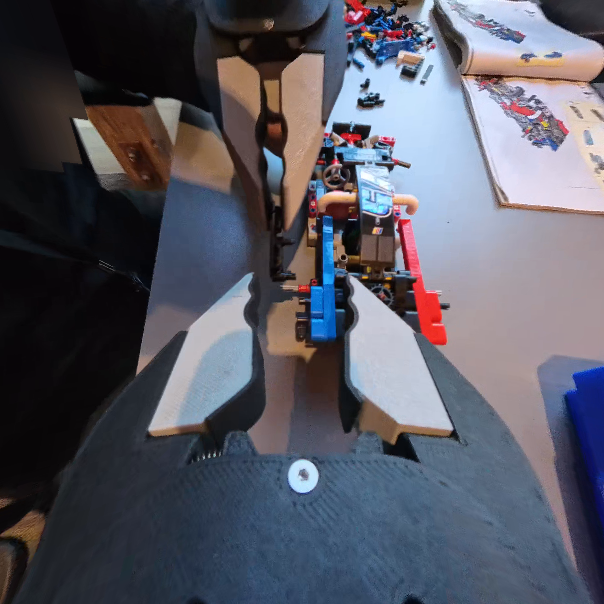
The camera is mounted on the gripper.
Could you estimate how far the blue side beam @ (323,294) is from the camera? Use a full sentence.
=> Along the camera's viewing axis, the blue side beam @ (323,294) is 17 centimeters out.
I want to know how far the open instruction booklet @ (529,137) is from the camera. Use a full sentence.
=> The open instruction booklet @ (529,137) lies at roughly 32 centimeters from the camera.
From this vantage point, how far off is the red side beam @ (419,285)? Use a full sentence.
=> The distance from the camera to the red side beam @ (419,285) is 18 centimeters.
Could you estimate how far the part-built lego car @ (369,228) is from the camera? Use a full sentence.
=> Relative to the camera, the part-built lego car @ (369,228) sits at a depth of 17 centimeters.
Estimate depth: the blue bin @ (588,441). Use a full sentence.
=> By my estimate, the blue bin @ (588,441) is 17 centimeters from the camera.
